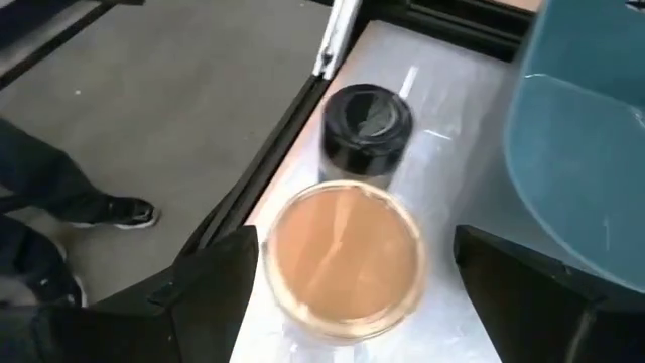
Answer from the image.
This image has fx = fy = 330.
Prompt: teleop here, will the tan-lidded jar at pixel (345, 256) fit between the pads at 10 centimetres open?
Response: Yes.

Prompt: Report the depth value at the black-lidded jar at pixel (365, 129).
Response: 15.0 centimetres.

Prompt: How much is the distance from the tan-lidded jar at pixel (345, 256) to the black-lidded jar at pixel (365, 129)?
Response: 5.9 centimetres.

